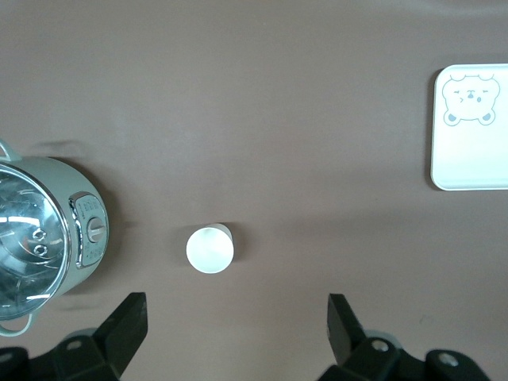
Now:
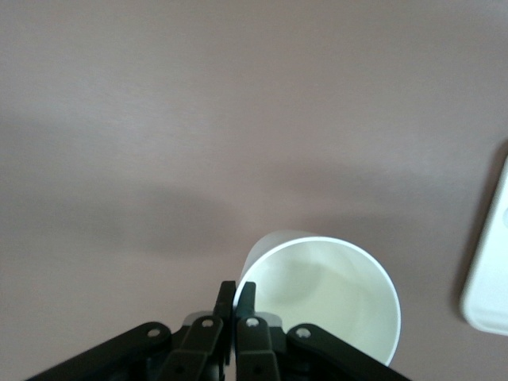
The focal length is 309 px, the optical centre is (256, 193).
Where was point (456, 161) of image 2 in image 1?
[405, 93]
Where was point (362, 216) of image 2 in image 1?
[358, 139]
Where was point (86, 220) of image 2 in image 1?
[201, 177]
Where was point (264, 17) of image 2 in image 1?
[276, 40]
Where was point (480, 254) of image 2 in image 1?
[435, 145]
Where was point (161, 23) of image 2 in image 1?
[221, 58]
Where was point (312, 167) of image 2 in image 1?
[322, 117]
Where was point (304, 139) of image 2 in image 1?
[313, 102]
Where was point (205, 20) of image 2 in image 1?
[244, 50]
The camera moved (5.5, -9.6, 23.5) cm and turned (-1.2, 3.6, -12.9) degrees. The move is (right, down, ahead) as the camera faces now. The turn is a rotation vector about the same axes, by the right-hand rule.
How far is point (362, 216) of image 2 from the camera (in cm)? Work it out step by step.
In image 1: (358, 139)
Lens distortion: small
Without the rotation = (358, 139) rotated by (1.2, -3.6, 12.9) degrees = (347, 155)
Shift in y = 155 - 216 = -61 px
Pixels from centre = 155 - 193 = -38 px
Depth = (focal length · move down - pixels from centre · move ahead) / shift = (309 · (-9.6) - (-38) · 23.5) / (-61) = (-2966.4 - (-893)) / (-61) = -2073.4 / (-61) = 34.0 cm
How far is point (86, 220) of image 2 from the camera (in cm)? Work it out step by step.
In image 1: (201, 177)
Lens distortion: small
Without the rotation = (201, 177) rotated by (1.2, -3.6, 12.9) degrees = (187, 156)
Shift in x = 187 - 86 = 101 px
Pixels from centre = 187 - 256 = -69 px
Depth = (focal length · move right - pixels from centre · move ahead) / shift = (309 · 5.5 - (-69) · 23.5) / 101 = (1699.5 - (-1621.5)) / 101 = 3321 / 101 = 32.9 cm
